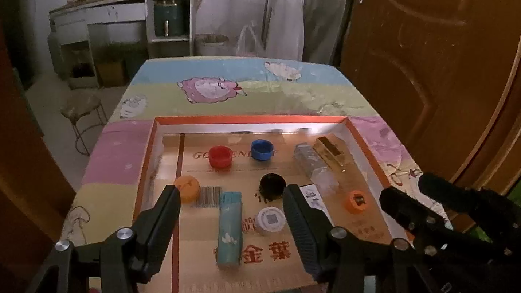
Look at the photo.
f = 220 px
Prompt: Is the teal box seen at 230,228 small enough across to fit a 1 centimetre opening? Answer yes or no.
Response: no

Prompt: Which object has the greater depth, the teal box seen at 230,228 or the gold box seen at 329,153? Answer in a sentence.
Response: When the teal box seen at 230,228 and the gold box seen at 329,153 are compared by camera distance, the farther is the gold box.

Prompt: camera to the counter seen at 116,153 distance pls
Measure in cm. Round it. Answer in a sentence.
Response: The photo places the counter at a depth of 28 centimetres.

